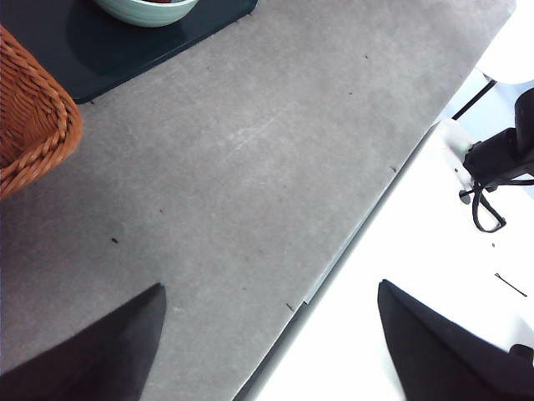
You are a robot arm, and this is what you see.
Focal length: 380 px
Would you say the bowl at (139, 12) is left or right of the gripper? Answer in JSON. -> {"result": "left"}
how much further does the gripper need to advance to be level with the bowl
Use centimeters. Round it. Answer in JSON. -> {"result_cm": 25}
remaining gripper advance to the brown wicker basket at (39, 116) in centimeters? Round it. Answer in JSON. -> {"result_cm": 15}
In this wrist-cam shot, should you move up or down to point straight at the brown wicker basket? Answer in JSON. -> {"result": "up"}
